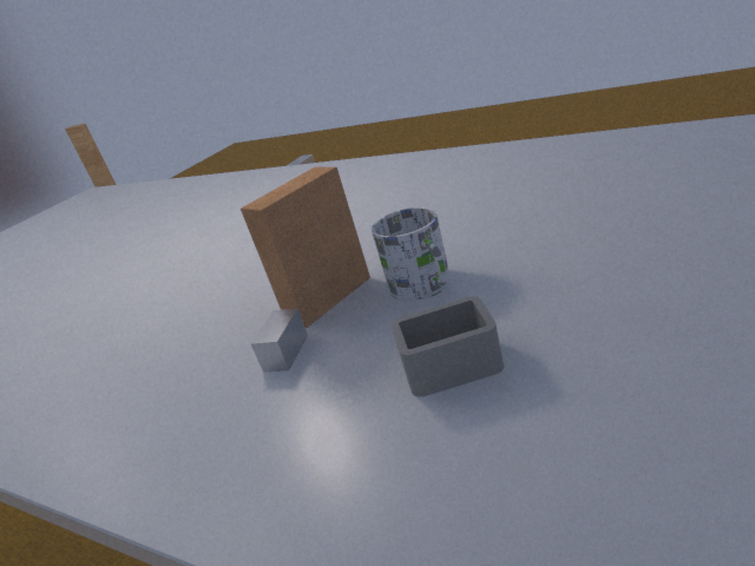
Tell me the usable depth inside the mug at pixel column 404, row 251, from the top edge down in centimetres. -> 8.6 cm.
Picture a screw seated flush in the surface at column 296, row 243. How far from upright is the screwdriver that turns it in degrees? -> 90°.
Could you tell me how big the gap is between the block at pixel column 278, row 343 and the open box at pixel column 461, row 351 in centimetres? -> 13.8 cm.
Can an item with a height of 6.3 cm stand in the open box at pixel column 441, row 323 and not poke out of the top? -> No.
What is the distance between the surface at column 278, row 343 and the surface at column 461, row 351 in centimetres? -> 21.7 cm.
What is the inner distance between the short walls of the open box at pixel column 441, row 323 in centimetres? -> 8.0 cm.
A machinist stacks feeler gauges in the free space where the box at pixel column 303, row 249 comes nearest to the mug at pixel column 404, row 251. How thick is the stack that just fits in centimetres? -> 4.3 cm.
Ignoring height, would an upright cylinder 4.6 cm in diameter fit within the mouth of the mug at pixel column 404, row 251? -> Yes.
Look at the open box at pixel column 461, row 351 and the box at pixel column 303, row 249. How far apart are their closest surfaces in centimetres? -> 16.8 cm.
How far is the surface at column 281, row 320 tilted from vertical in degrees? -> 89°.
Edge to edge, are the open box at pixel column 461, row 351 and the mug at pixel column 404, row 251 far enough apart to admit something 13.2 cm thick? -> No.
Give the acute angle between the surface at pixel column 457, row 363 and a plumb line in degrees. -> 0°.
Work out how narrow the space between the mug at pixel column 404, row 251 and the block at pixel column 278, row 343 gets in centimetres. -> 12.1 cm.
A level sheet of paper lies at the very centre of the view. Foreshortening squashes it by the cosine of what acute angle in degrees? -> 63°.
